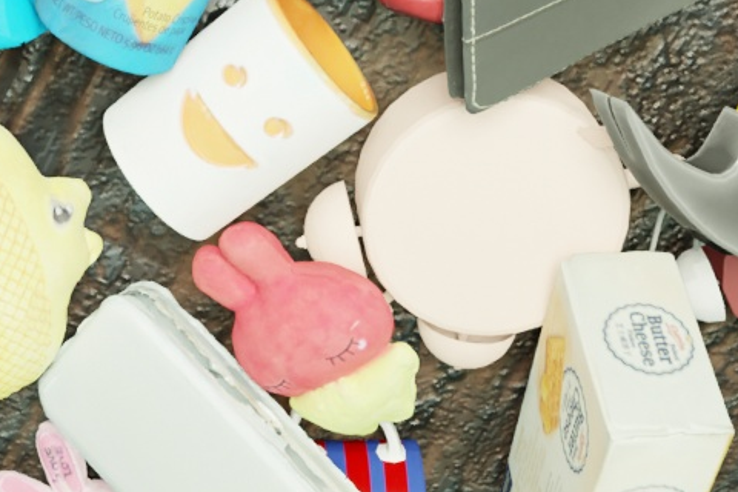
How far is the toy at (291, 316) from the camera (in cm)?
69.6
